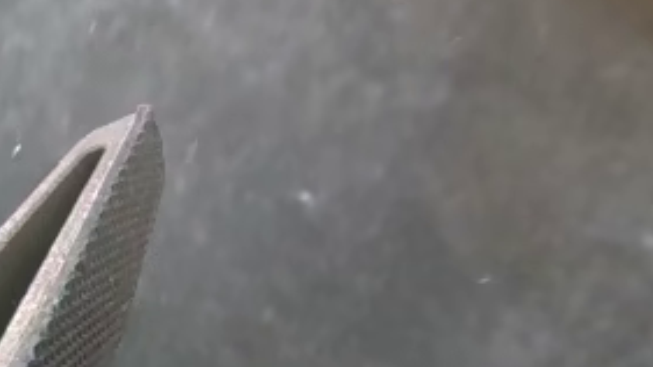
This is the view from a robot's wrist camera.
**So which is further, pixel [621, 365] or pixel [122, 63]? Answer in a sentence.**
I'd go with pixel [122, 63].

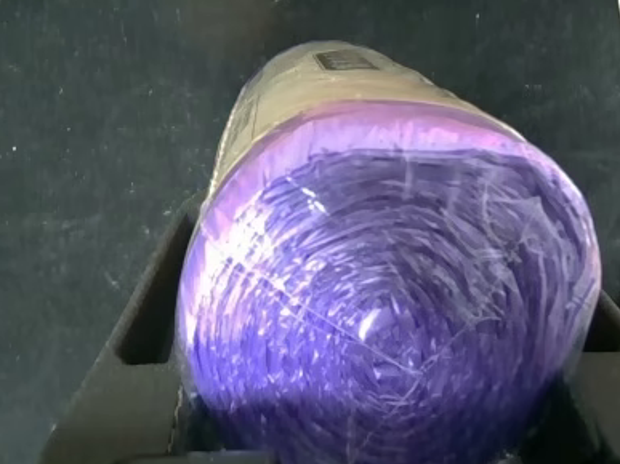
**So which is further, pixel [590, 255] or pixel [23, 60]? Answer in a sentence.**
I'd go with pixel [23, 60].

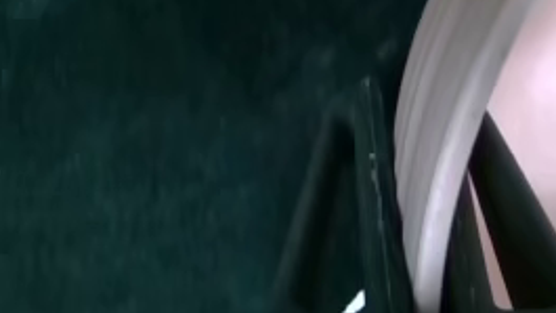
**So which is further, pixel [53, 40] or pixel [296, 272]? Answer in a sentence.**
I'd go with pixel [53, 40].

